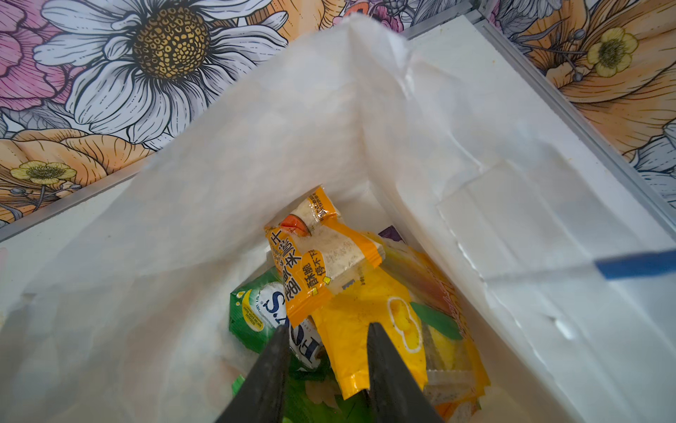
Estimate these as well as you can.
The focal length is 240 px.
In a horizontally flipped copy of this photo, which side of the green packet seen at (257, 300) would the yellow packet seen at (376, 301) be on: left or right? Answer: left
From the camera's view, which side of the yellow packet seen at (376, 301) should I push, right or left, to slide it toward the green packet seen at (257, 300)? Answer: right
